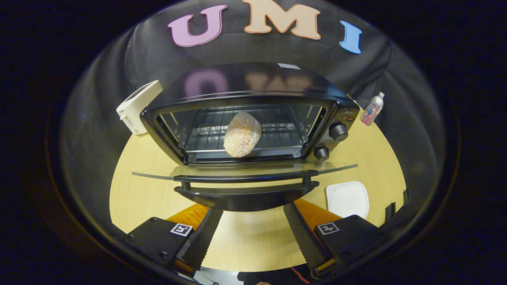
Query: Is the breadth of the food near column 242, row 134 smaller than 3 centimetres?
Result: Nope.
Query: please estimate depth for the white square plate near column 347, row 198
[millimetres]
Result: Approx. 227 millimetres.
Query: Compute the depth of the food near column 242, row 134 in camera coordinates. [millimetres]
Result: Approx. 198 millimetres.
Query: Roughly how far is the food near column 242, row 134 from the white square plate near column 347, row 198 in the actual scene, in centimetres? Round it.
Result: Approx. 29 centimetres.
